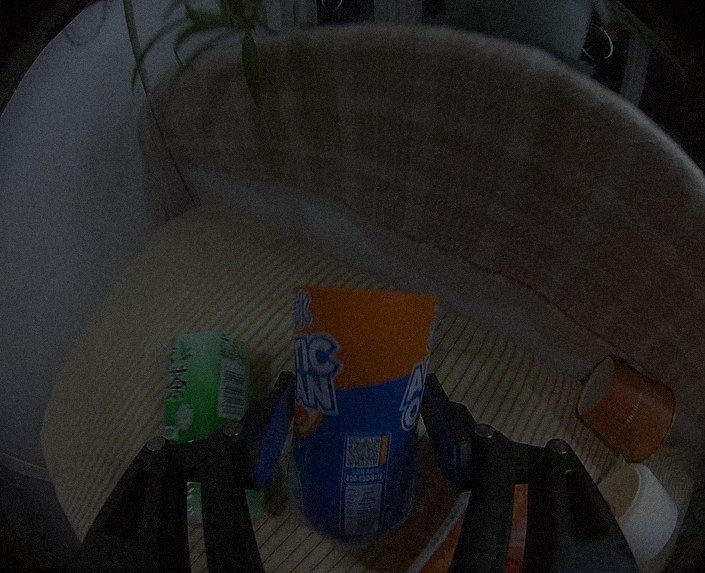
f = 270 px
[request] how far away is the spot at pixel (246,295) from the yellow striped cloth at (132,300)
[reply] ~15.6 cm
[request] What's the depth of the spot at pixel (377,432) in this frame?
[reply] ~8.6 cm
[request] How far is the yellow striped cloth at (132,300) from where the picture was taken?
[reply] ~23.2 cm
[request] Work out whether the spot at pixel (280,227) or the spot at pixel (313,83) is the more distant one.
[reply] the spot at pixel (280,227)
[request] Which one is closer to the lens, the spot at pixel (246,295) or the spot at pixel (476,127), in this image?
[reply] the spot at pixel (476,127)
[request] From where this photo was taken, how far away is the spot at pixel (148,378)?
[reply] ~18.3 cm
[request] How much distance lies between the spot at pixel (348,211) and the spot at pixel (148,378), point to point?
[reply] ~22.6 cm
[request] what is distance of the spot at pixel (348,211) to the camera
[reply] ~20.2 cm
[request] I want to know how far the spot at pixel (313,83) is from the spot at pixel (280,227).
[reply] ~16.7 cm
